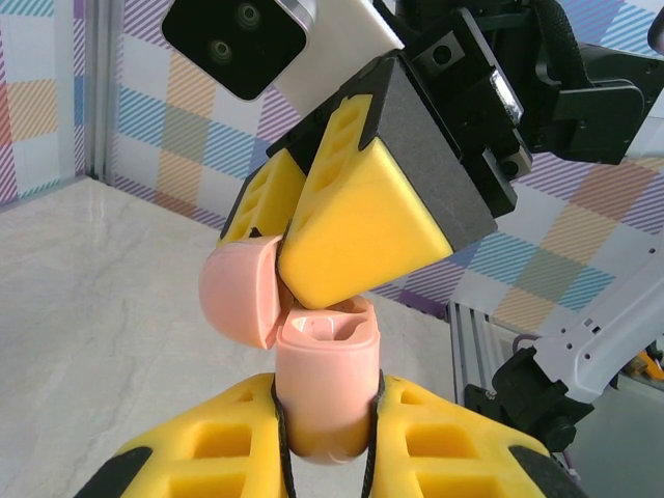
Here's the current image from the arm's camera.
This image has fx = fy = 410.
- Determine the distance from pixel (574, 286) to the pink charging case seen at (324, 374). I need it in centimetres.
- approx. 78.1 cm
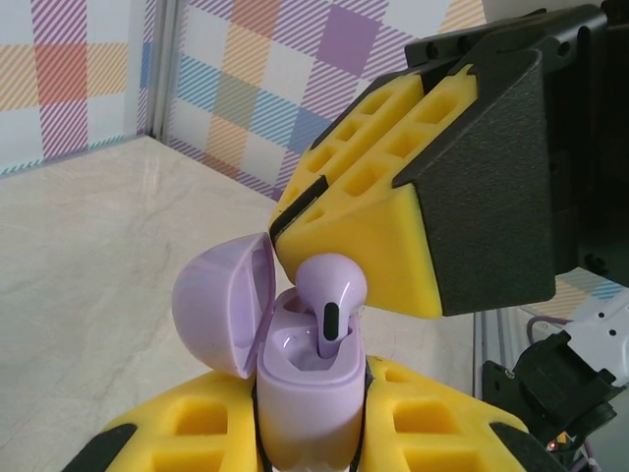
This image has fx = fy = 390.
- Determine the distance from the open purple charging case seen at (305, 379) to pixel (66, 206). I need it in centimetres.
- approx. 58.7 cm
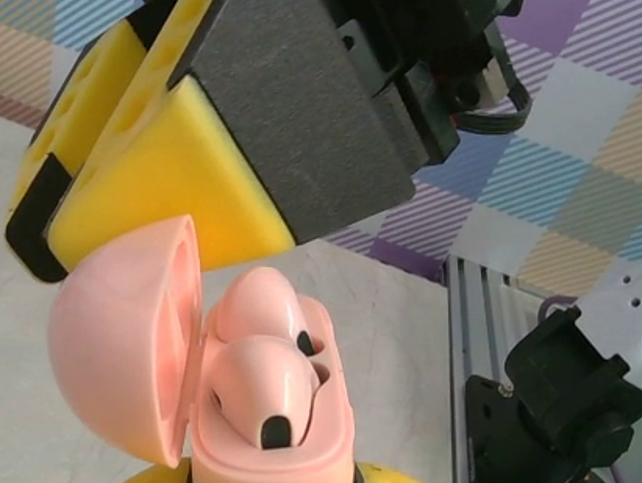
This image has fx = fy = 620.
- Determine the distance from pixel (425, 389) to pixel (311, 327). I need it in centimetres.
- approx. 48.6 cm
